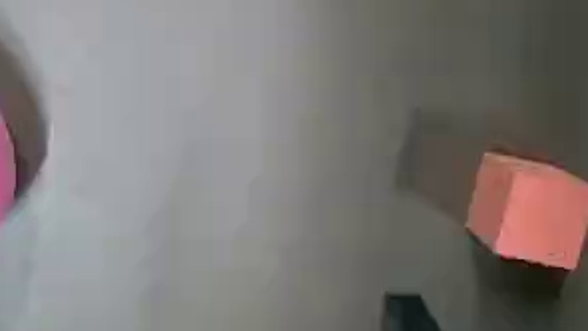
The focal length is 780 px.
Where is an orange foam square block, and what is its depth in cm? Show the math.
Location: (531, 208)
Opposite edges: (473, 197), (587, 226)
Apparent size = √((587 - 473)² + (226 - 197)²) = 118 px
Real size ≈ 8.1 cm
Distance from the camera = focal length · real size / apparent size = 780 · 8.1 / 118 = 53.5 cm
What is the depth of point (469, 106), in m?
0.595
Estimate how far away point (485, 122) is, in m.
0.597
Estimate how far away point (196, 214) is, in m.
0.609
